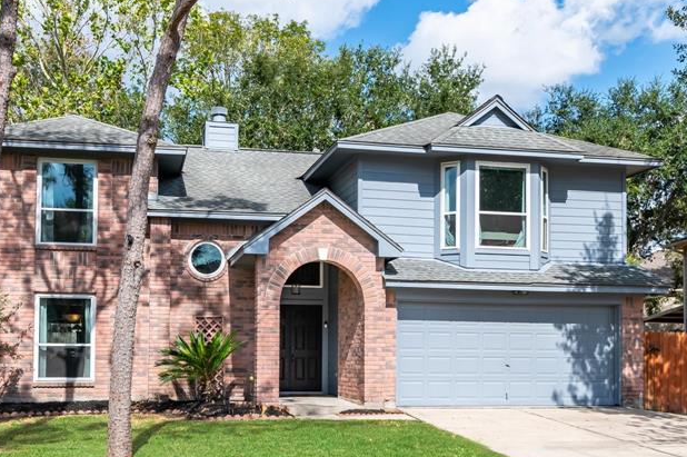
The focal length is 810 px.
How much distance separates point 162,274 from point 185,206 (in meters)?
1.47

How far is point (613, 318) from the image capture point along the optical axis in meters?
18.3

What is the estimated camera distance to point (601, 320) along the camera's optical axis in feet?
60.1

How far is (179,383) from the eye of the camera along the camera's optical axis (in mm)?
16580

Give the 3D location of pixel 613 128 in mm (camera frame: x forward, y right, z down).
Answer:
(34201, 11163, -4119)

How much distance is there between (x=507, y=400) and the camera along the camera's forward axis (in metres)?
17.6

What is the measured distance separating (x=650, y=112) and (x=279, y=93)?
1622 centimetres

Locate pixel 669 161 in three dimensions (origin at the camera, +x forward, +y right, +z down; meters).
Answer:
(35.10, 13.89, -2.81)

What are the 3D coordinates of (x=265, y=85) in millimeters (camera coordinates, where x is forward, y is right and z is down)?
(35622, -3399, -6182)

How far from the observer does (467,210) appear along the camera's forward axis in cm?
1786

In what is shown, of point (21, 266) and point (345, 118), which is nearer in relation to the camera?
point (21, 266)

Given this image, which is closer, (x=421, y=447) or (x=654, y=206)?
(x=421, y=447)

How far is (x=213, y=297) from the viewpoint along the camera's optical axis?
16894mm

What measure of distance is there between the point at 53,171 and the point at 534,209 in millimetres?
10332

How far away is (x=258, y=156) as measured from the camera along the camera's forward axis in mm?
21758

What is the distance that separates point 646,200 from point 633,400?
21.3 m

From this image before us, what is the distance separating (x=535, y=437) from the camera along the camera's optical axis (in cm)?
1286

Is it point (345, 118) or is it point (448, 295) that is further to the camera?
point (345, 118)

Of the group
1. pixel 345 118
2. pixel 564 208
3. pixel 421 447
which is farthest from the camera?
pixel 345 118

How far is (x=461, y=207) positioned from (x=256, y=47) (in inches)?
807

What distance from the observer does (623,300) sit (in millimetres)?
18118

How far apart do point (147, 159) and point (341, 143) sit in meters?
7.50

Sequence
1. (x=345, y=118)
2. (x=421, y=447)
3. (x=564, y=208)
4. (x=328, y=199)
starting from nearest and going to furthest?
(x=421, y=447), (x=328, y=199), (x=564, y=208), (x=345, y=118)
